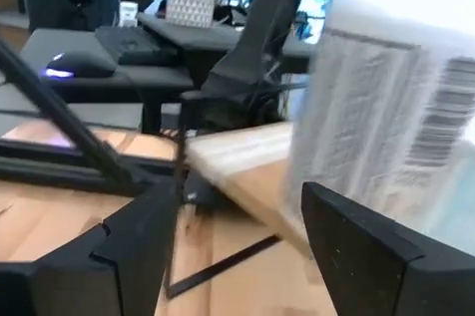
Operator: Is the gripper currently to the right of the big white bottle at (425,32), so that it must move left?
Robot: no
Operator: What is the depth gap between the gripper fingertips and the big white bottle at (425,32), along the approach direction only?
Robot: 0.8 centimeters
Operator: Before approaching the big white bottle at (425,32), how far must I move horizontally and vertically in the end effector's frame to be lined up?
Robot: right 5.5 centimeters and up 5.1 centimeters
